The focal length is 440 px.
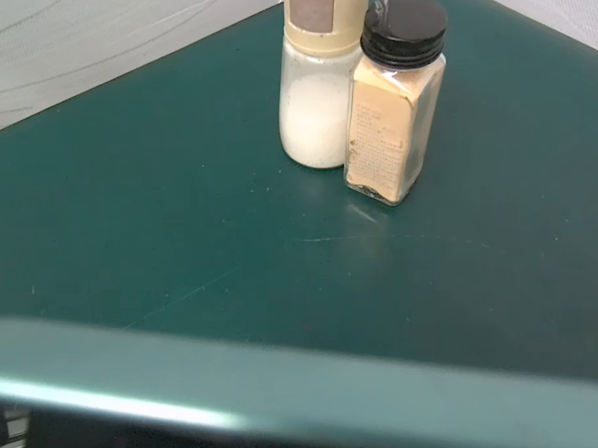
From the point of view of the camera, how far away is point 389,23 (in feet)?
0.774

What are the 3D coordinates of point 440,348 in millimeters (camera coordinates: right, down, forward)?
(78, 65, 239)

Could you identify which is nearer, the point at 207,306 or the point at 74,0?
the point at 207,306

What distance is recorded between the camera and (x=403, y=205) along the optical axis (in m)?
0.305

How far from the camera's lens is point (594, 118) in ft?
1.155

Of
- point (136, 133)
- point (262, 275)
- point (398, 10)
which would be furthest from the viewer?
point (136, 133)

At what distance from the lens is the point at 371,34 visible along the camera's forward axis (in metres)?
0.238

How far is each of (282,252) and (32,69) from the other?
0.294 meters

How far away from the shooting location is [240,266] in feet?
0.912

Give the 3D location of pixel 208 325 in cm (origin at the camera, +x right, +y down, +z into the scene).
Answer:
(-5.3, 5.6, 25.3)

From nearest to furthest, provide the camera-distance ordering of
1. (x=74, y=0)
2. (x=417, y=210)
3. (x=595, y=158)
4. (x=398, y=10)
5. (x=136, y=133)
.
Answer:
(x=398, y=10)
(x=417, y=210)
(x=595, y=158)
(x=136, y=133)
(x=74, y=0)

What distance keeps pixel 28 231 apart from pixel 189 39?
269mm

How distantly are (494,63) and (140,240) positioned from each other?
0.324 metres

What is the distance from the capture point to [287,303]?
260 mm

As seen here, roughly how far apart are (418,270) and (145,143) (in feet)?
0.745

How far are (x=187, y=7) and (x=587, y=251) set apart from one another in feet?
1.340

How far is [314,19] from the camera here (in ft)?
0.841

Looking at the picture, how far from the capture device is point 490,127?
35.1 cm

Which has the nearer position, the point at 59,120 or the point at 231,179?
the point at 231,179

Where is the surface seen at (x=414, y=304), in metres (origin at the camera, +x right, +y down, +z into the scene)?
(0.068, 0.045, 0.257)

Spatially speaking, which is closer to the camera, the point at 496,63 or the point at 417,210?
the point at 417,210

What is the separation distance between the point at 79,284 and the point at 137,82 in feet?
0.659

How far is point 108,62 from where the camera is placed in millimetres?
441
